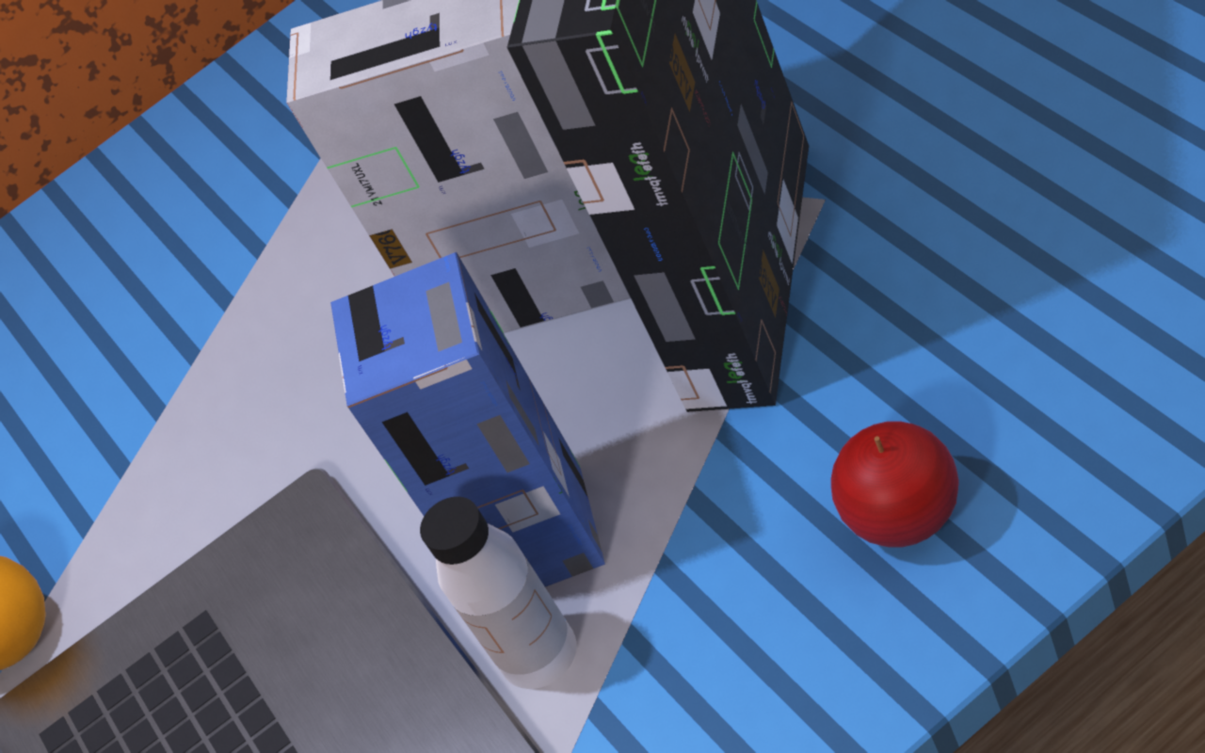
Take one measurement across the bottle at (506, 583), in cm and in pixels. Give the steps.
Physical size ~ 4.1 cm
Edges: (461, 615), (532, 567)
Size in the image = sqrt((532 - 461)**2 + (615 - 567)**2) = 86 px
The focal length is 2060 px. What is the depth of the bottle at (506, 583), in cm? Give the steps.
Distance from the camera = focal length * physical size / size in the image = 2060 * 4.1 / 86 = 98.2 cm
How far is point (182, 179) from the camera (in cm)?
139.8
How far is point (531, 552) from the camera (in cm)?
106.2
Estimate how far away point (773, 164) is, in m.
1.142
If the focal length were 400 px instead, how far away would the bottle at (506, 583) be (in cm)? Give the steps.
Distance from the camera = focal length * physical size / size in the image = 400 * 4.1 / 86 = 19.1 cm
